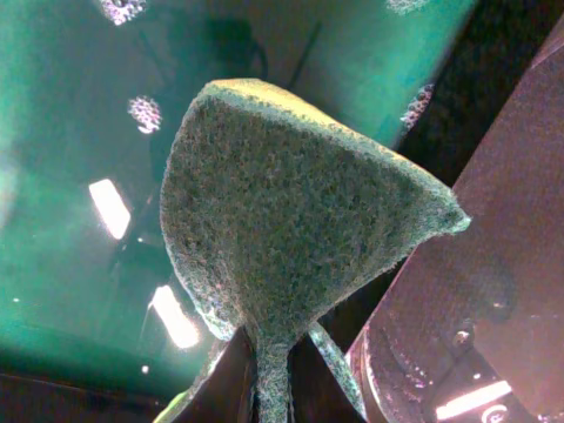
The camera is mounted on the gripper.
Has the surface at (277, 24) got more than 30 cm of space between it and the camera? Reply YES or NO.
NO
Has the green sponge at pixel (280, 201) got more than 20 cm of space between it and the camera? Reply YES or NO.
NO
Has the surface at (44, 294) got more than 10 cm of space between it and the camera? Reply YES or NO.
YES
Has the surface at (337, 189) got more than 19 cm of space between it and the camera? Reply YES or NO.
NO
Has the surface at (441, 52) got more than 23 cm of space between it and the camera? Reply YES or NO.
NO
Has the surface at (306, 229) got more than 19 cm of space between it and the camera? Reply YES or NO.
NO
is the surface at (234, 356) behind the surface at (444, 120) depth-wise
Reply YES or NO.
NO
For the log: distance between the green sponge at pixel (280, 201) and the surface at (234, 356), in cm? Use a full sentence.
Measured point to point, the green sponge at pixel (280, 201) and the surface at (234, 356) are 3.4 cm apart.
